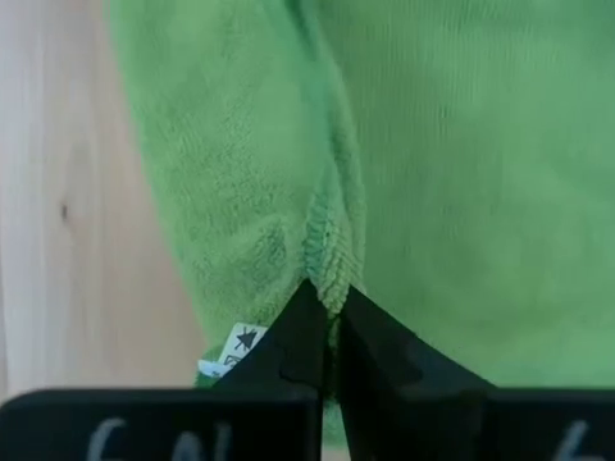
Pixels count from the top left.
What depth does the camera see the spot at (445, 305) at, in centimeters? 16.8 centimeters.
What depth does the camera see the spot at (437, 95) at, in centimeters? 16.2 centimeters.
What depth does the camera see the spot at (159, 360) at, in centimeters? 16.6 centimeters.
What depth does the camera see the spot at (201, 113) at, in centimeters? 16.8 centimeters.
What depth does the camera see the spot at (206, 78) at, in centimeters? 16.8 centimeters.
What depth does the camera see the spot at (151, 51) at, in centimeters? 16.9 centimeters.
